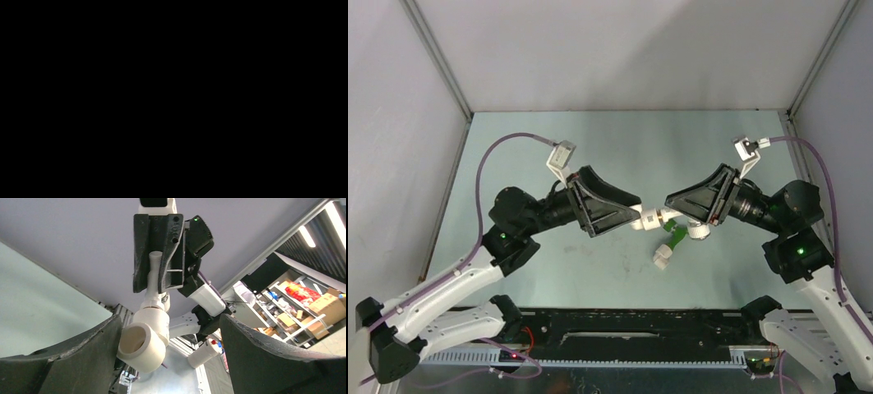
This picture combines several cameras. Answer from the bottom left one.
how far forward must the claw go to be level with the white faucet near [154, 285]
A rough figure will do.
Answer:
6 centimetres
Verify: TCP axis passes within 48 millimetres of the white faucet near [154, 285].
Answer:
yes
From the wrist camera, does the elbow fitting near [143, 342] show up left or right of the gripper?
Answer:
left
